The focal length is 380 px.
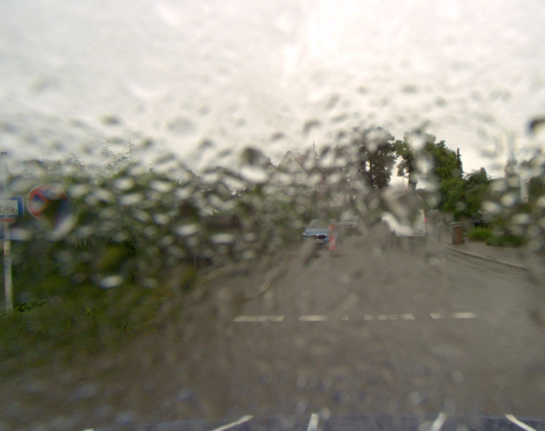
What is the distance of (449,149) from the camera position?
76.0m

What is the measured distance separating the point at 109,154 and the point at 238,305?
344 centimetres

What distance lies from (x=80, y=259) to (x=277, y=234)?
1018 centimetres

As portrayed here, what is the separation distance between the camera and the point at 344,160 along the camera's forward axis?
232 ft

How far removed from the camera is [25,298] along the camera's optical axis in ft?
21.0

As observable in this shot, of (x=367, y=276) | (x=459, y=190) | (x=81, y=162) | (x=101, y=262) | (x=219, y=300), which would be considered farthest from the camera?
(x=81, y=162)

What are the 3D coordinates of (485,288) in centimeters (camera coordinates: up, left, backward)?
(-160, -473, -780)

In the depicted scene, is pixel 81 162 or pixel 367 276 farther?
pixel 81 162

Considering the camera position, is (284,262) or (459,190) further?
(459,190)

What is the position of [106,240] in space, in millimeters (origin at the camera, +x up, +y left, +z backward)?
(-412, 2636, -6546)

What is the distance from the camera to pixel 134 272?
7.26 m

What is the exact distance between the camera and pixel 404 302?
22.4 ft

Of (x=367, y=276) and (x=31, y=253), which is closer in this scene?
(x=31, y=253)

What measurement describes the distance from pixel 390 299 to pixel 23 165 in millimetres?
82112

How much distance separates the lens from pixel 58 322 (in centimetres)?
540

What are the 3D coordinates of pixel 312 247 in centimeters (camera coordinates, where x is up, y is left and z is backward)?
(-150, -193, -1725)

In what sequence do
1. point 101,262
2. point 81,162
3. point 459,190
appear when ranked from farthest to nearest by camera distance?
1. point 81,162
2. point 459,190
3. point 101,262

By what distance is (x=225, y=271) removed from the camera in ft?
37.6

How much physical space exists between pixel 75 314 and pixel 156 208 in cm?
204

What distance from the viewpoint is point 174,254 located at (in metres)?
8.47

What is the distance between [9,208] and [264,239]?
11549 millimetres

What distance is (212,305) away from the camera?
7.23 m

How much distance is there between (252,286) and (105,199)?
4.02 m
